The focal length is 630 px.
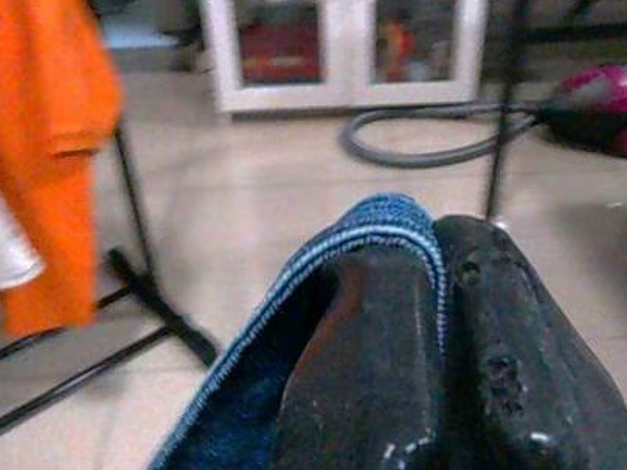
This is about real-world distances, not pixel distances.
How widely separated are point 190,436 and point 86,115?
2.197ft

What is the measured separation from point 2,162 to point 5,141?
0.088 feet

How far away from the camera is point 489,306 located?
0.069 meters

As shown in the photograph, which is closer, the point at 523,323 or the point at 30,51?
the point at 523,323

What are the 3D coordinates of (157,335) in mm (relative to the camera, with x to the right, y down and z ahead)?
(-250, 161, 1066)

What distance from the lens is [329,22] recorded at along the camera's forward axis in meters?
1.446

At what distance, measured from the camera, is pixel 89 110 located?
2.352 feet

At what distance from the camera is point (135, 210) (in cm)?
100.3

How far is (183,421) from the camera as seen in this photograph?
0.107 m

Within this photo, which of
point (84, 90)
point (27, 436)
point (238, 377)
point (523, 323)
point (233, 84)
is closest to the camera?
point (523, 323)

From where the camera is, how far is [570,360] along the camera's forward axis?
0.062m

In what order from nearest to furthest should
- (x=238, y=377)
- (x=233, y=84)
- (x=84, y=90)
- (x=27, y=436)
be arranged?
(x=238, y=377)
(x=84, y=90)
(x=27, y=436)
(x=233, y=84)

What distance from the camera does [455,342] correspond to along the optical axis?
0.069 metres

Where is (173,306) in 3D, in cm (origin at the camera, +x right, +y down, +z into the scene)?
(-24.2, 12.2, 114.0)

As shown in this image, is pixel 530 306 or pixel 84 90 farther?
pixel 84 90

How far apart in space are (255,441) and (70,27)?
2.229 feet

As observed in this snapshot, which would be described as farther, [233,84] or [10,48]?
[233,84]

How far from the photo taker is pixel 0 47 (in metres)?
0.711

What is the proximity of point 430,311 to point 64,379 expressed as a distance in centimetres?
107.7

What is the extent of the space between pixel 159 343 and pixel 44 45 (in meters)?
0.554

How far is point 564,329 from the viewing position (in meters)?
0.068

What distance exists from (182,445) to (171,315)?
0.995m

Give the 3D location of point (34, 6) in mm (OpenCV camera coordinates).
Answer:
(-285, -235, 658)
